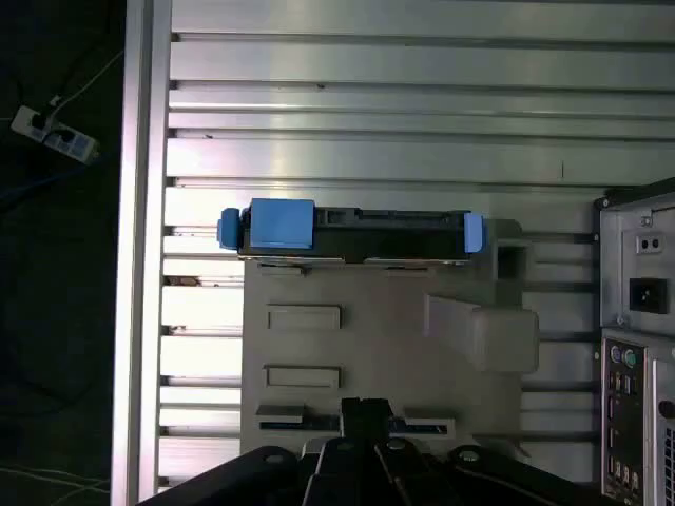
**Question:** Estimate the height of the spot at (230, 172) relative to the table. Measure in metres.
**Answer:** 0.000

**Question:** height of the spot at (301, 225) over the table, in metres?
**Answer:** 0.159

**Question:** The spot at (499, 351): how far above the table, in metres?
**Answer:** 0.145

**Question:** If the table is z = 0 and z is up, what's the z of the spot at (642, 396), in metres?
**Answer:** 0.048

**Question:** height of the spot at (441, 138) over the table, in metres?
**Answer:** 0.000

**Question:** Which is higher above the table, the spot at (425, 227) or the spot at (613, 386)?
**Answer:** spot at (425, 227)

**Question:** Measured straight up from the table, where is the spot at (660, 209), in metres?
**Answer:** 0.047

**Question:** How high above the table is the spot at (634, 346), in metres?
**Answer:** 0.041

